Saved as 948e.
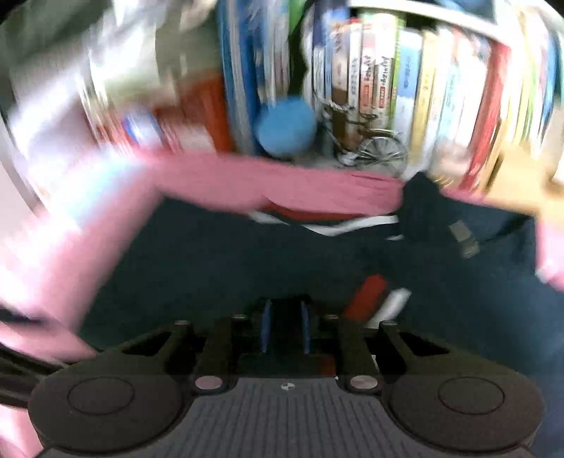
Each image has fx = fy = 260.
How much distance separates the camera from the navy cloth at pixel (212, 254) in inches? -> 9.3
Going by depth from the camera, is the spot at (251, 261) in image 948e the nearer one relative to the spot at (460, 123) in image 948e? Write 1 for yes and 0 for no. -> 1
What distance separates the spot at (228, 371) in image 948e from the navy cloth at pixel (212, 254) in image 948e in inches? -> 7.3
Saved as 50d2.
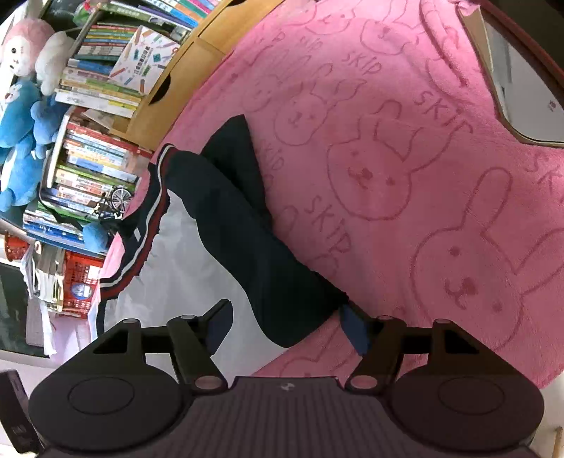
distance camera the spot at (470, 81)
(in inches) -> 5.2
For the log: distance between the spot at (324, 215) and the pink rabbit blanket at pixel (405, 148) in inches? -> 3.0
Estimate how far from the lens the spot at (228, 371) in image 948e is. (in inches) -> 2.4
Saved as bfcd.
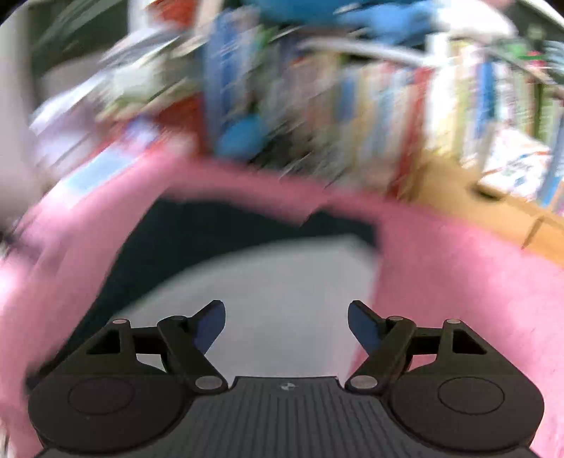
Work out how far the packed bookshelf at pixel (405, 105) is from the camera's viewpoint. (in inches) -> 12.2
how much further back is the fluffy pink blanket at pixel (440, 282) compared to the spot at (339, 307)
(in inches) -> 2.8
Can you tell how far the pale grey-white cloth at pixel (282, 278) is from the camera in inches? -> 8.1
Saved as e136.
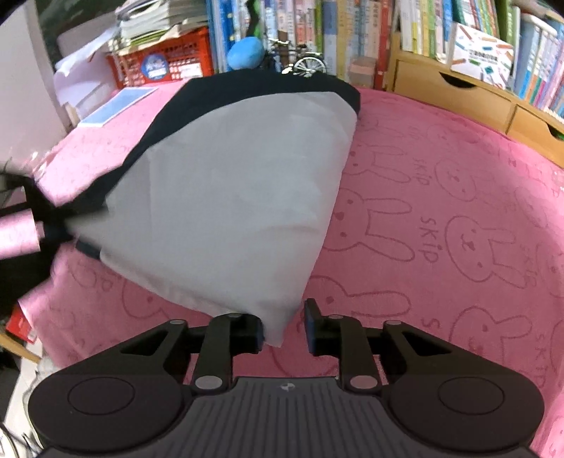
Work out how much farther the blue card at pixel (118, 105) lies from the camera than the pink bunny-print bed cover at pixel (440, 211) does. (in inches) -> 9.5
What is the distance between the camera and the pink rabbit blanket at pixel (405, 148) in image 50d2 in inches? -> 6.3
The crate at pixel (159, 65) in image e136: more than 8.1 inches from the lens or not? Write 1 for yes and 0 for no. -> 1
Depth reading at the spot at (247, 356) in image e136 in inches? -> 6.4
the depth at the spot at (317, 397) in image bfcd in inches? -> 2.0
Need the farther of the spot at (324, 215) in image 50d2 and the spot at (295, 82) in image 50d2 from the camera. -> spot at (295, 82) in image 50d2
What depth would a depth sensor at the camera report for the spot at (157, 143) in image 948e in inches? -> 15.3
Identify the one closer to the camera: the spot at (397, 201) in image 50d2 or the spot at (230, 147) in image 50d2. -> spot at (397, 201) in image 50d2
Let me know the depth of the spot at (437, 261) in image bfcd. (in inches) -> 11.7
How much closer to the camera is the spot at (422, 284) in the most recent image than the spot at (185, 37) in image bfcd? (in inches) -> 5.0
